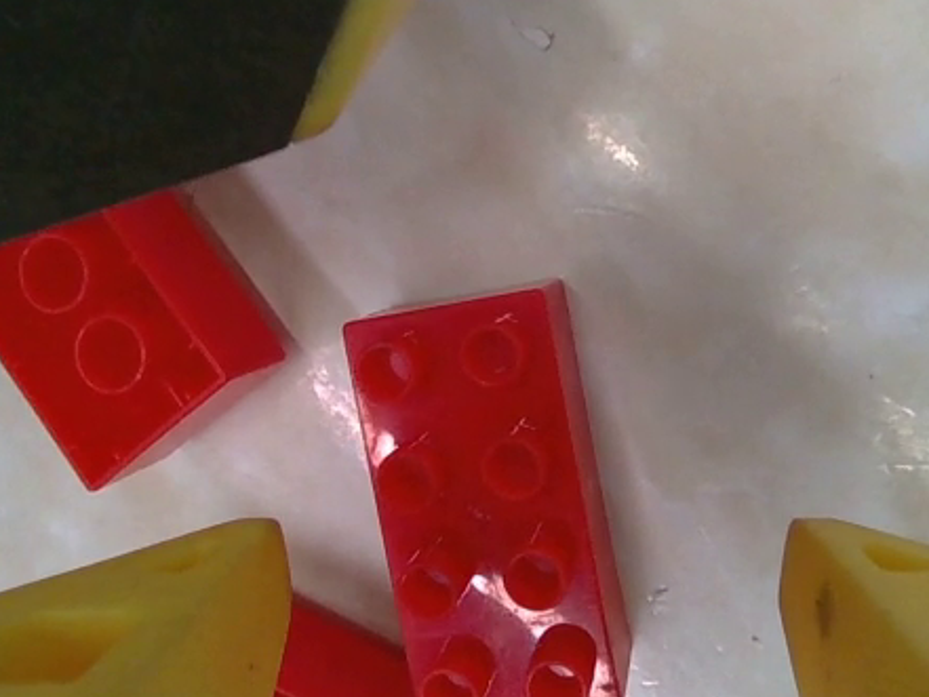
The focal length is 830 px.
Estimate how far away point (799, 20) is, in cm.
12.8
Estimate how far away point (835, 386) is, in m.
0.130
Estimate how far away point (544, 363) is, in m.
0.119
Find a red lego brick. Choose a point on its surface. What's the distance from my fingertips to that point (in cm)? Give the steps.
Where the fingertips would meet: pixel (534, 559), depth ≈ 9.3 cm
Red lego brick: pixel (119, 316), depth ≈ 12.9 cm
Ahead = object depth − fingertip depth = 12.9 − 9.3 = 3.6 cm
Right of the fingertips ≈ -6.5 cm
Down from the fingertips ≈ -2.4 cm
Total distance = √(ahead² + right² + down²) = √(3.6² + (-6.5)² + (-2.4)²) = 7.8 cm
